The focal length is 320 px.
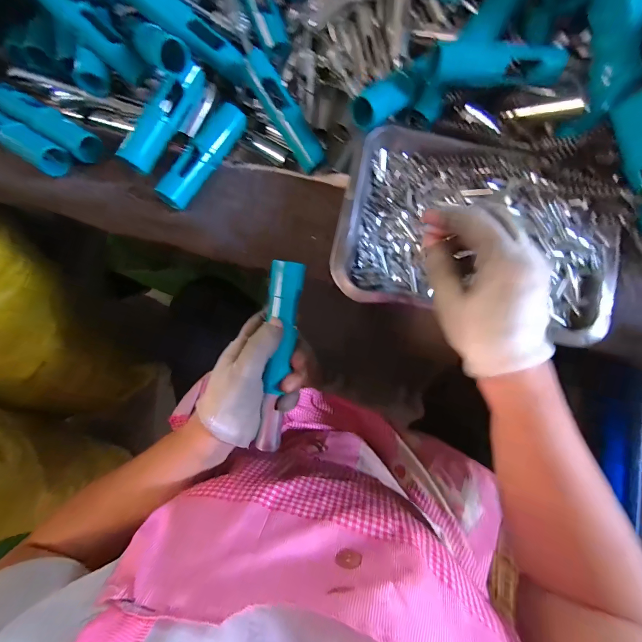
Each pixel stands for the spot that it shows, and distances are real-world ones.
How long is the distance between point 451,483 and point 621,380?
13.87 inches

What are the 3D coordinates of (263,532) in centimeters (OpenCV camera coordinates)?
(-4.0, 14.6, 22.2)

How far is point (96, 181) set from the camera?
34.4 centimetres

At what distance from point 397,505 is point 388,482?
5.39 inches

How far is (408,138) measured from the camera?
321 mm

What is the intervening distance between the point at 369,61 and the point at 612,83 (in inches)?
8.84

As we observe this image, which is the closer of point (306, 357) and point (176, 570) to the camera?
point (176, 570)

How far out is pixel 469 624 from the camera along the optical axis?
201mm

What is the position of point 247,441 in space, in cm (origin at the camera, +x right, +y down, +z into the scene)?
(-6.6, 10.8, 28.7)

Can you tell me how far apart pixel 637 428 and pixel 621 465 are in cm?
6.1

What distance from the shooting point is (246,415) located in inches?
10.64

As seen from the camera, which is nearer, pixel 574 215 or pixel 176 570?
pixel 176 570

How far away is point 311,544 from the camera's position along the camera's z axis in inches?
8.62

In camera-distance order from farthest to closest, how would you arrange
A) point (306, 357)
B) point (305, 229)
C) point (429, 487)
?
point (306, 357), point (429, 487), point (305, 229)

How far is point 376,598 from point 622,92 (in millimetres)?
446

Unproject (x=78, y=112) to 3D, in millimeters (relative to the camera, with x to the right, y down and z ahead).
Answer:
(-272, -235, 361)

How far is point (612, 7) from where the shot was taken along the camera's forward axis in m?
0.27

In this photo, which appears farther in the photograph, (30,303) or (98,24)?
(30,303)

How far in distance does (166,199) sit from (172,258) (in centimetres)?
33.8

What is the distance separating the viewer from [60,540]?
27.6cm

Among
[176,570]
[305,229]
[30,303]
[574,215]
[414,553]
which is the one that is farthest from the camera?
[30,303]

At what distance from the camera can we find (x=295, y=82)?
1.141 feet

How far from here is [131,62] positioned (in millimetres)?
322
